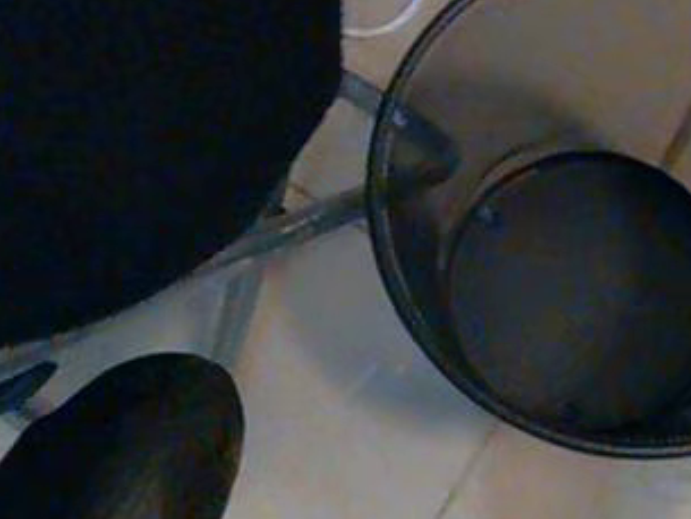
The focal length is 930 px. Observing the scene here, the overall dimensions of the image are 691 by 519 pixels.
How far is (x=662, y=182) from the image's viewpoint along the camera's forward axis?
0.690 meters

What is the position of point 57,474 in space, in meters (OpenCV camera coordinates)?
(-0.023, 0.018, 0.076)

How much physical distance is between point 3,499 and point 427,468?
2.025ft

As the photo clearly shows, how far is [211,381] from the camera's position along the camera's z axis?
98 mm

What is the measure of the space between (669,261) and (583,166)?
0.101m

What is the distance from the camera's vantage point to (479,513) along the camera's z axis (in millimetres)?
655

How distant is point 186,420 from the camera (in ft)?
0.293

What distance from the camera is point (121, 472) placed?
7.8 centimetres

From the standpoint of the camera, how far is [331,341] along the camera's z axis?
27.69 inches

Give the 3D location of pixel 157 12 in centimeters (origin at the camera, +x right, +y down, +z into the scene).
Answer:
(-3.7, -5.0, 19.2)

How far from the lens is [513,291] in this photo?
0.687 metres

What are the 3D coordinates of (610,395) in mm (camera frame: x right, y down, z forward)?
(196, 101, 653)

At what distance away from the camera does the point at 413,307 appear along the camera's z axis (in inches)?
16.82

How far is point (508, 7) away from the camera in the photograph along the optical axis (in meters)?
0.475

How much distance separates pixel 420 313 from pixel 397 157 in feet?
0.302

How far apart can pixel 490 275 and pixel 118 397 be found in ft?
2.033
